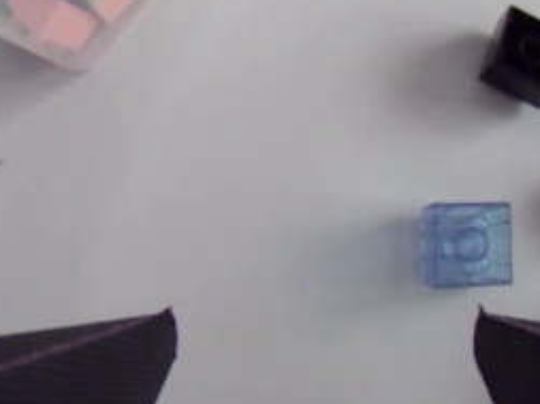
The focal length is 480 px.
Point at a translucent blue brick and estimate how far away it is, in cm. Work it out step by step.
Location: (464, 227)
Edge pixels: (466, 204), (466, 285)
Size in pixels = 285 - 204 = 81 px
True size ≈ 3.0 cm
Depth = focal length · true size / size in pixels = 480 · 3.0 / 81 = 17.8 cm
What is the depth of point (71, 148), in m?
0.20
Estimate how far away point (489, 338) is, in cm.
9.9
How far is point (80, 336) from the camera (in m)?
0.07
